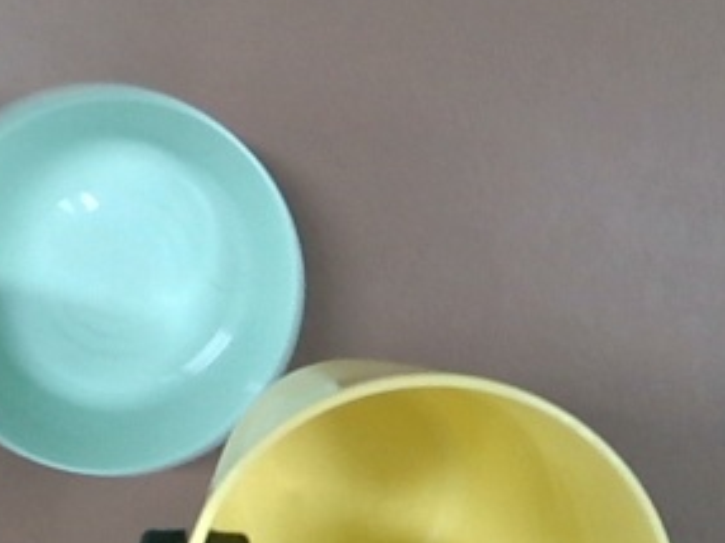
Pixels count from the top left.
Question: What's the range from the camera to the point at (627, 425), in centimeters? Number only.
Answer: 37.4

Question: Which of these two is further from the camera: the point at (181, 242), the point at (437, 417)?
Answer: point at (181, 242)

Question: What's the distance between the point at (181, 242) and the point at (437, 417), in centimeters? Number only.
Answer: 15.0

Question: Depth to the point at (307, 201), please. Measure in centimeters. Number only.
Answer: 35.1

